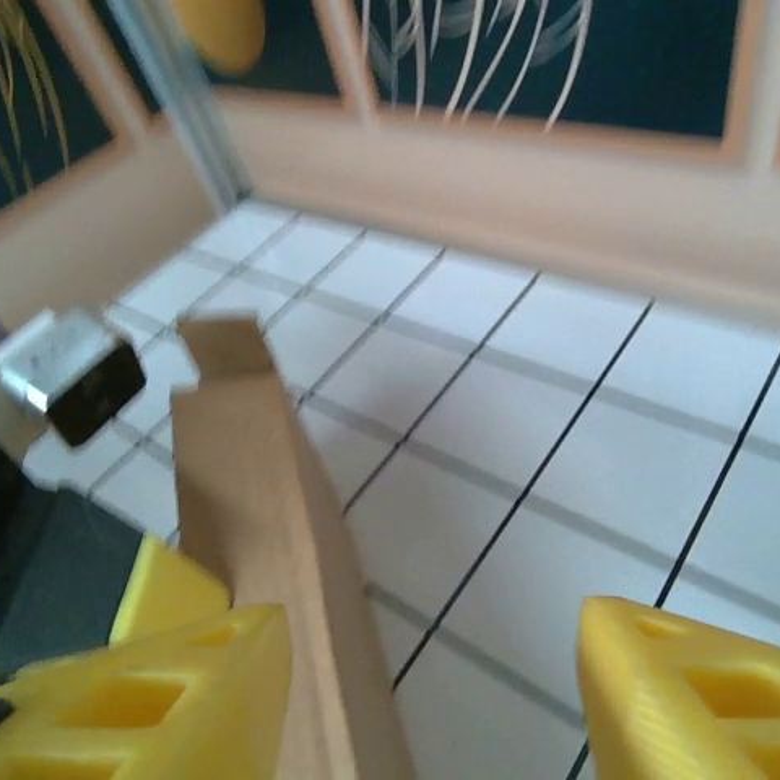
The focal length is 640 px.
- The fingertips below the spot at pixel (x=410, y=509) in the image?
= yes
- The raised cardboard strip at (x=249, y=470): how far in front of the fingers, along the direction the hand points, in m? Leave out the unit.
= 0.151
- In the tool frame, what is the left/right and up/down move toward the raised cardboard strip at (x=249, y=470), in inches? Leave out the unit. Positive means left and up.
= 2.8, -2.8
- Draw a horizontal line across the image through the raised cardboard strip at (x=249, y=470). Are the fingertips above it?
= no
